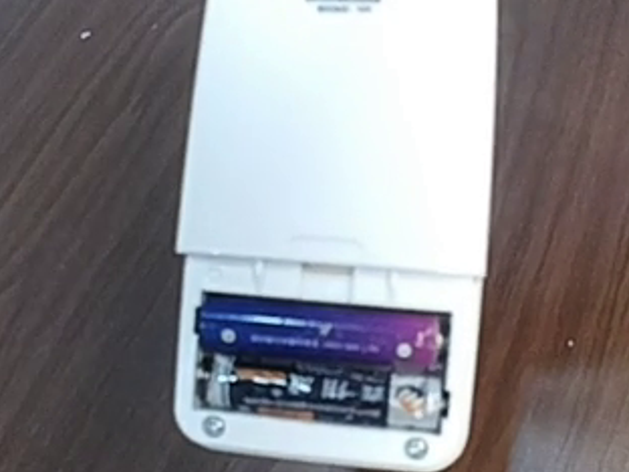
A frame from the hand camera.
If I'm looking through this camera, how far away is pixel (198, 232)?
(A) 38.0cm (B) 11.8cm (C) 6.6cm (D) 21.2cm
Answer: (B) 11.8cm
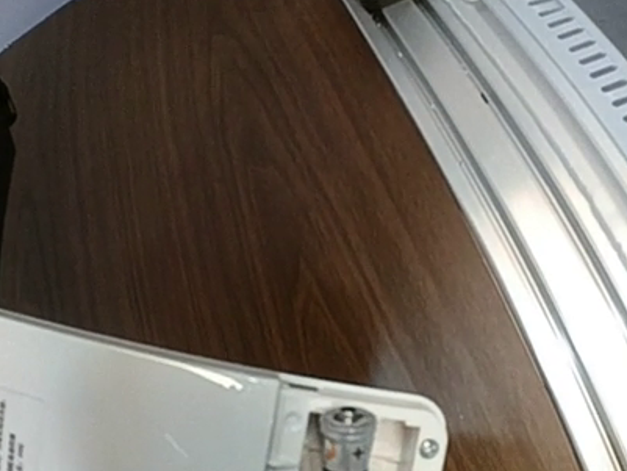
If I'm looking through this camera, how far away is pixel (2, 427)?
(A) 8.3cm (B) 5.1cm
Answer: (A) 8.3cm
